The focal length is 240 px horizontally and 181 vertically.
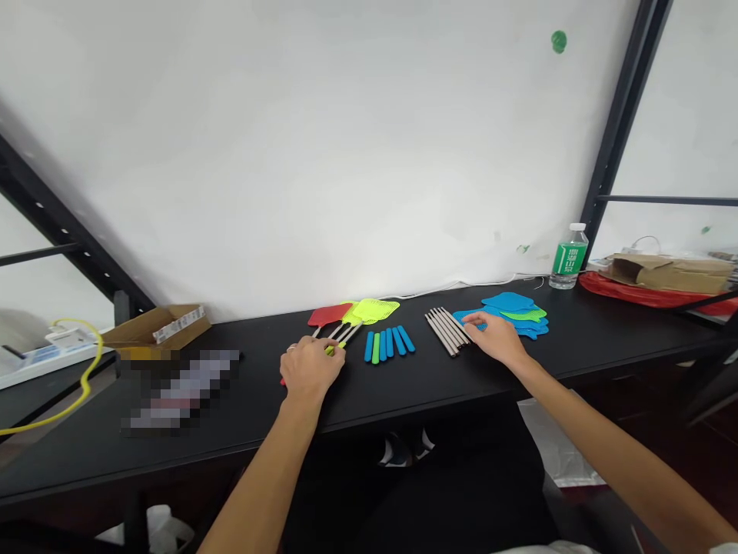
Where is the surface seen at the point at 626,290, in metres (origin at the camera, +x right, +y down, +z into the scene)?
(0.588, 0.041, 0.455)

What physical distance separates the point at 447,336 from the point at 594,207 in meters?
0.600

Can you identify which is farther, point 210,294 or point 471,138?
point 210,294

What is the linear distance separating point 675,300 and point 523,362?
0.433 m

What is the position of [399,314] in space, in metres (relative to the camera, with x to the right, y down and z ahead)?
(0.077, 0.122, 0.593)

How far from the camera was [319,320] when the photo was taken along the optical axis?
621mm

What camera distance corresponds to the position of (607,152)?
47.8cm

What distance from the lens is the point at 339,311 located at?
2.119ft

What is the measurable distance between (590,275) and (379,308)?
1.886 feet

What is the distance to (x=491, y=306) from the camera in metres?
0.536

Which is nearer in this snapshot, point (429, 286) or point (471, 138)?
point (471, 138)

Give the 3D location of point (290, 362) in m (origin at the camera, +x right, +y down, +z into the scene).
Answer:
(-0.117, 0.176, 0.413)

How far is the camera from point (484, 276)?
0.687 metres

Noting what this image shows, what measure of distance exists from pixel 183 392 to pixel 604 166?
1.065 meters

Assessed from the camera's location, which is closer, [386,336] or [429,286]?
[386,336]

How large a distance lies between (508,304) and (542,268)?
0.293 meters

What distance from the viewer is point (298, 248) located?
0.641 m

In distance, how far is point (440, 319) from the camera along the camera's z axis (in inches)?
20.83

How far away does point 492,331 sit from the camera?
373 millimetres

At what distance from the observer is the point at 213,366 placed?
20.35 inches

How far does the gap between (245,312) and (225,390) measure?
0.251m
